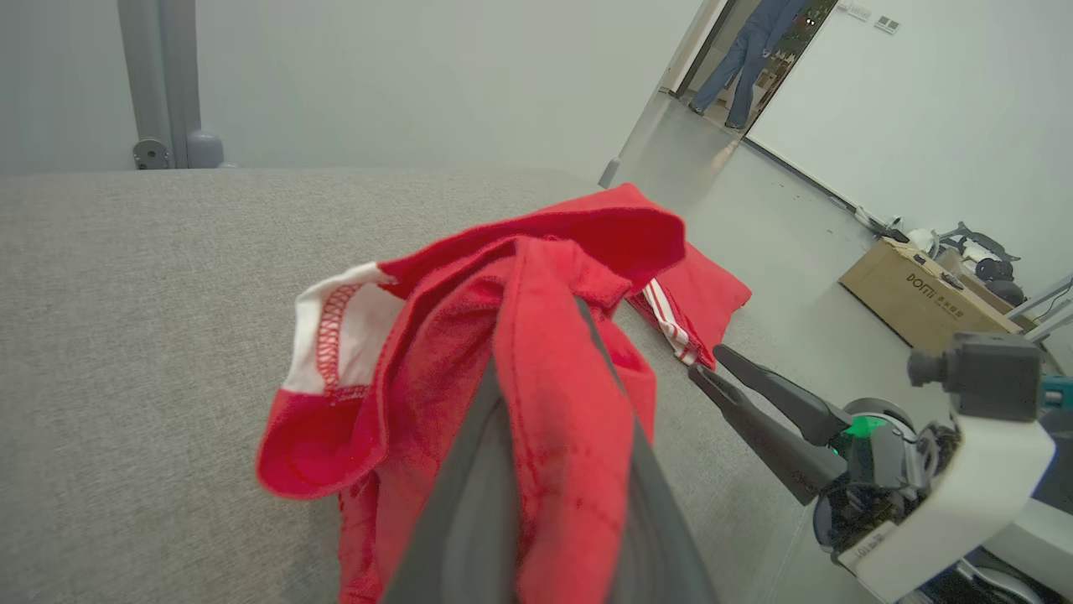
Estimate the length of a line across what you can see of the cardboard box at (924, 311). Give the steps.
True size ≈ 26.0 cm
Endpoints: (904, 338), (948, 282)
Size in pixels = √((948 − 904)² + (338 − 282)²) = 71 px
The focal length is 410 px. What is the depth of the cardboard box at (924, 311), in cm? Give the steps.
Depth = focal length × true size ÷ size in pixels = 410 × 26.0 ÷ 71 = 150.1 cm
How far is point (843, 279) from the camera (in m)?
1.842
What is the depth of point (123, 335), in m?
0.190
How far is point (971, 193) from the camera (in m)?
2.765
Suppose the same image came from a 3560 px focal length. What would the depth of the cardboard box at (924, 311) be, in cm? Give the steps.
Depth = focal length × true size ÷ size in pixels = 3560 × 26.0 ÷ 71 = 1303.7 cm
